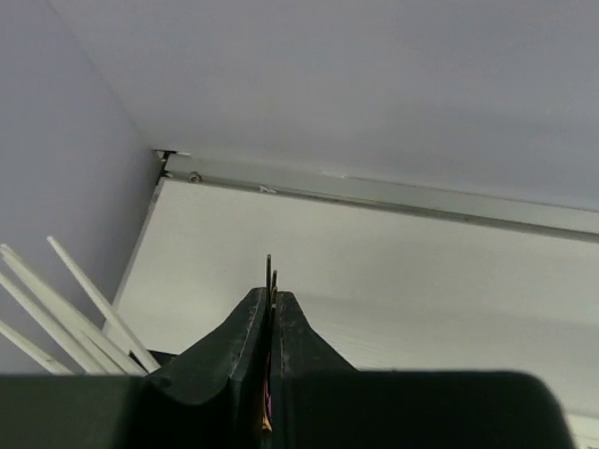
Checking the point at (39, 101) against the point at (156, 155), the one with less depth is the point at (39, 101).
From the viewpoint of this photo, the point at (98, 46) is 0.358 metres away.
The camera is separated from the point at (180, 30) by 0.324 metres.
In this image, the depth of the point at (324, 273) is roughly 0.383 metres.
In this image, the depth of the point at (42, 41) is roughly 0.332 metres.
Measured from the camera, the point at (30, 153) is 0.334 metres away.
